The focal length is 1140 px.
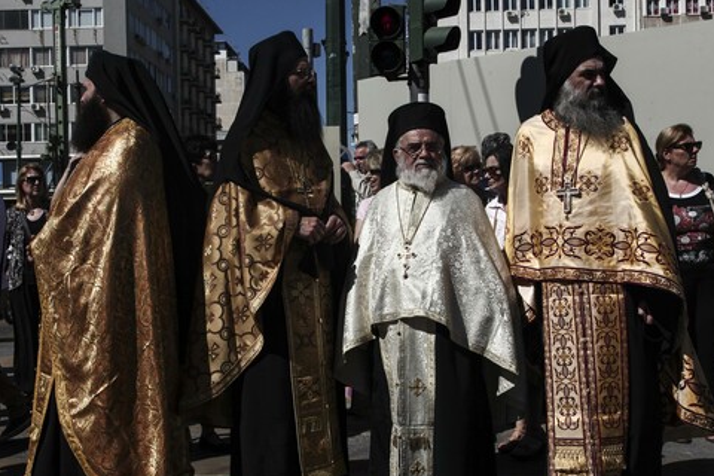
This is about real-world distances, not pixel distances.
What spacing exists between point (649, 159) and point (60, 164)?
36706mm

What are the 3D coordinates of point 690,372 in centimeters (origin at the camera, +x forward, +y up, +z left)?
(541, -64, -159)

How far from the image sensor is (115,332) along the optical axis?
527 centimetres

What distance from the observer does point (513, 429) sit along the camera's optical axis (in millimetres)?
8056

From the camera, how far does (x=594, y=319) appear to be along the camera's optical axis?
5255mm

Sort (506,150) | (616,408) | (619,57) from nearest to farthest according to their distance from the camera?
(616,408), (506,150), (619,57)

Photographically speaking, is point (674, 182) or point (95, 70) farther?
point (674, 182)

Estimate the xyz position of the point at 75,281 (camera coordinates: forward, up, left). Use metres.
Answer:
(5.29, -0.20, 1.31)

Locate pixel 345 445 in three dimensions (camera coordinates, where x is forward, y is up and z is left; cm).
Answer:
(582, -106, 6)

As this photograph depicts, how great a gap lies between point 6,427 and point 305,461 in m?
3.62

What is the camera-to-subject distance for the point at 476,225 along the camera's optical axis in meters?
5.40

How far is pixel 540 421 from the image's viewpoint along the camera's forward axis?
5.90m

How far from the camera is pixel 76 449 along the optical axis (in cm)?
520

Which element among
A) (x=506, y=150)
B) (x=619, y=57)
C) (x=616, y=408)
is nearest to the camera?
(x=616, y=408)

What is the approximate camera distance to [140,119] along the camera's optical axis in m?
5.49

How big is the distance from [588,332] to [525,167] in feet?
2.76

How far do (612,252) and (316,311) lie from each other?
1471 mm

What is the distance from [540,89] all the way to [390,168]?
595 cm

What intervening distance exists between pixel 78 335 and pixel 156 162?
899mm

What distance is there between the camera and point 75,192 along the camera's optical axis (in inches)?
211

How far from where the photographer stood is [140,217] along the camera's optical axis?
5.35 m

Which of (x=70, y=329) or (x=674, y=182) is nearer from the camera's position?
(x=70, y=329)

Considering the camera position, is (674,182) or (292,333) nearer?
(292,333)
